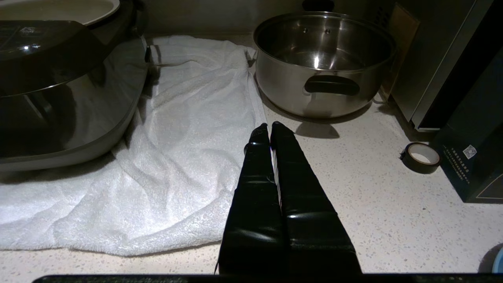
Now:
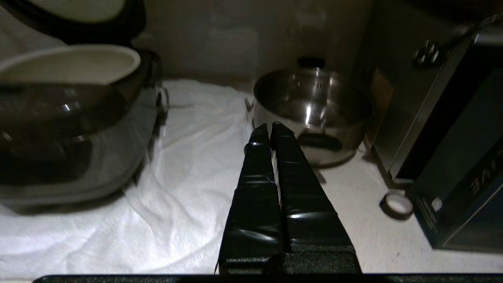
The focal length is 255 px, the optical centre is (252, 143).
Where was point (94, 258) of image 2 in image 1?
[84, 225]
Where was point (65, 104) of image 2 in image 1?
[25, 46]
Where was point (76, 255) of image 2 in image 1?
[64, 222]
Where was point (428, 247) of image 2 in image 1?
[458, 200]
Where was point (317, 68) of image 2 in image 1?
[325, 12]
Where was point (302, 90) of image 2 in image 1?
[309, 37]
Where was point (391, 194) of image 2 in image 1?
[414, 146]
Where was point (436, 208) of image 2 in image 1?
[468, 156]
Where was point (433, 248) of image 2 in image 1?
[464, 201]
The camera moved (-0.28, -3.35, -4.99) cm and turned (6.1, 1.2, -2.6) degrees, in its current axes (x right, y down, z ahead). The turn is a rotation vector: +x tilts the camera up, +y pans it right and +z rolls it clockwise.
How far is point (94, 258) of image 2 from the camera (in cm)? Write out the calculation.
In image 1: (84, 225)
Lens distortion: small
Without the rotation = (84, 225) rotated by (-6.1, -1.2, 2.6) degrees = (65, 249)
Disparity in x = 65 - 94 = -29 px
Pixels from centre = 65 - 252 = -187 px
Depth = (focal length × move right - pixels from centre × move ahead) / disparity = (255 × (-0.28) - (-187) × (-4.99)) / (-29) = (-71.4 - 933.13) / (-29) = -1004.53 / (-29) = 34.6 cm
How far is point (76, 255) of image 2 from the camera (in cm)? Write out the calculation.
In image 1: (64, 222)
Lens distortion: small
Without the rotation = (64, 222) rotated by (-6.1, -1.2, 2.6) degrees = (44, 245)
Disparity in x = 44 - 76 = -32 px
Pixels from centre = 44 - 252 = -208 px
Depth = (focal length × move right - pixels from centre × move ahead) / disparity = (255 × (-0.28) - (-208) × (-4.99)) / (-32) = (-71.4 - 1037.92) / (-32) = -1109.32 / (-32) = 34.7 cm
